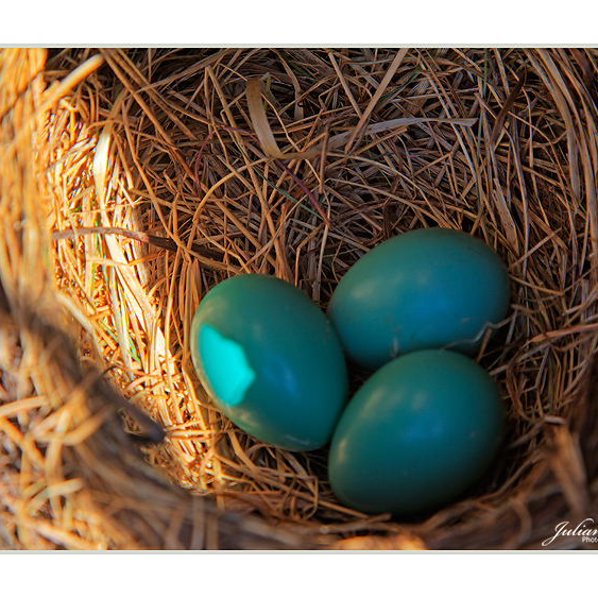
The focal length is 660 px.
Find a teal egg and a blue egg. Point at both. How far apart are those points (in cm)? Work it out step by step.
Teal egg: pixel (271, 361), depth ~ 9.5 cm
Blue egg: pixel (420, 296), depth ~ 9.9 cm
Difference across the image ~ 2.4 cm
Depth difference = 9.9 - 9.5 = 0.4 cm
Total distance = sqrt(difference across the image**2 + depth difference**2) = sqrt(2.4**2 + 0.4**2) = 2.4 cm
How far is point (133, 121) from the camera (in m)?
0.117
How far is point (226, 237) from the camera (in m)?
0.119
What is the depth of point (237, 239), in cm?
12.1
